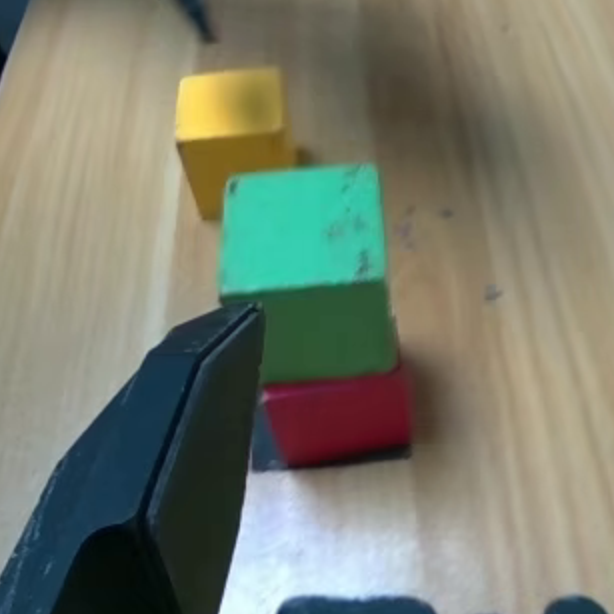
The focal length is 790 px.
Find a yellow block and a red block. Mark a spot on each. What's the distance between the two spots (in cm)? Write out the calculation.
Yellow block: at (231, 115), depth ≈ 29.3 cm
Red block: at (325, 421), depth ≈ 22.6 cm
Difference across the image ≈ 11.2 cm
Depth difference = 29.3 - 22.6 = 6.7 cm
Total distance = √(difference across the image² + depth difference²) = √(11.2² + 6.7²) = 13.1 cm
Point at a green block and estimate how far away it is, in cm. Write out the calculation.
Position in the image: (303, 235)
Edges: (293, 171), (314, 378)
Apparent span = √((314 - 293)² + (378 - 171)²) = 208 px
Actual span ≈ 5.6 cm
Depth = focal length × actual span / apparent span = 790 × 5.6 / 208 = 21.3 cm
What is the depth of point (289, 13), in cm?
39.4
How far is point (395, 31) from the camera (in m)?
0.384
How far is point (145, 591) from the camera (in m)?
0.083
